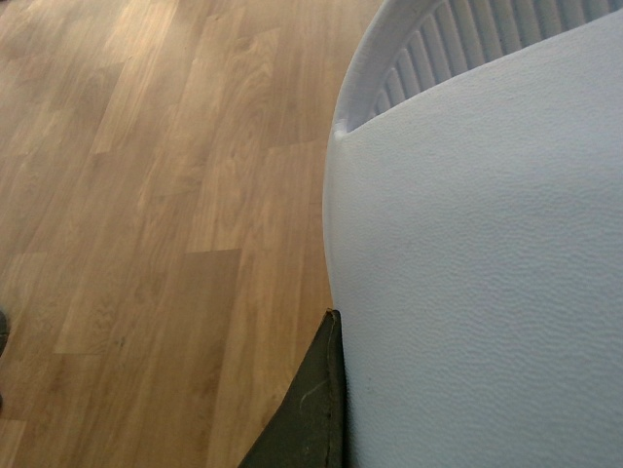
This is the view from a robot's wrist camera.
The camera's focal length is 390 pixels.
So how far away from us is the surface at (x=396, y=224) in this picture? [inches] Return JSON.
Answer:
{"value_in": 2.7}
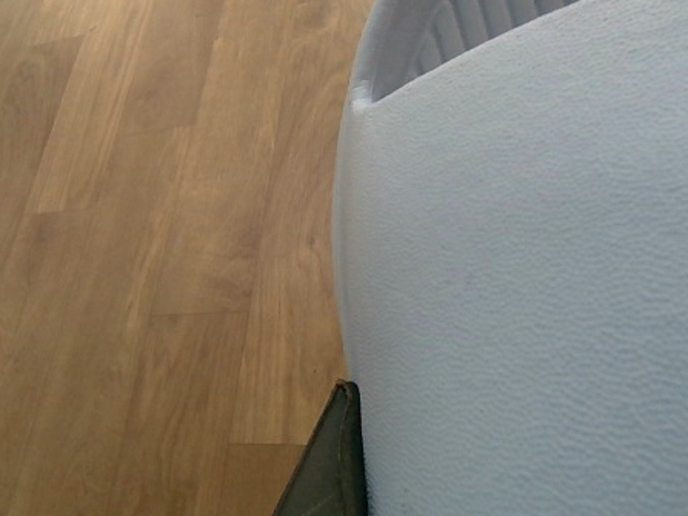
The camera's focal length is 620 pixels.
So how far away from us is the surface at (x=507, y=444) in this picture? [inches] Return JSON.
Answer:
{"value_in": 2.5}
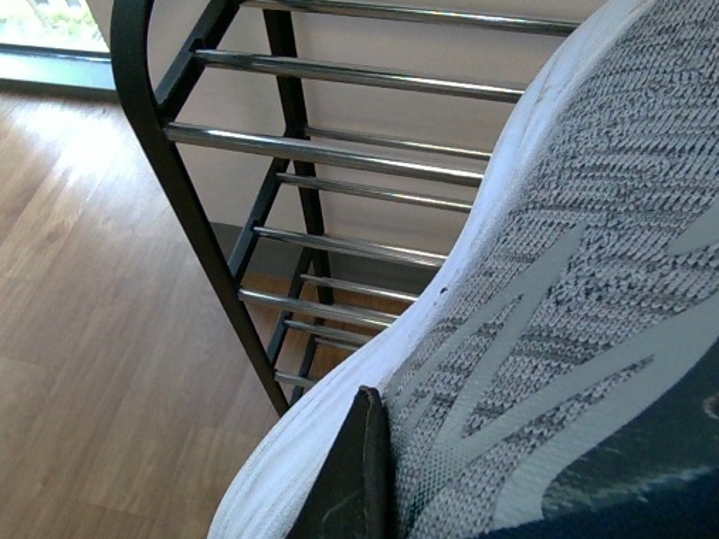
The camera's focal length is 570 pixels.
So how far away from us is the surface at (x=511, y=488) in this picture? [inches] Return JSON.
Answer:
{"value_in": 2.5}
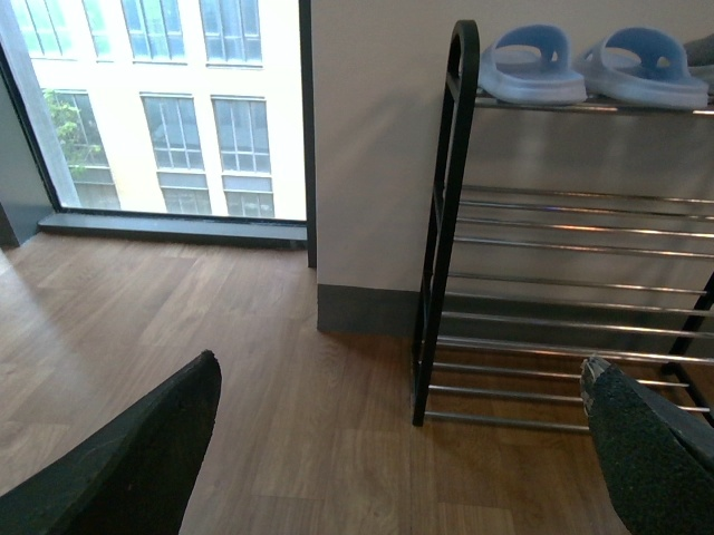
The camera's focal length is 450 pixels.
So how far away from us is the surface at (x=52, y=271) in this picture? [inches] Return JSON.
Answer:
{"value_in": 44.2}
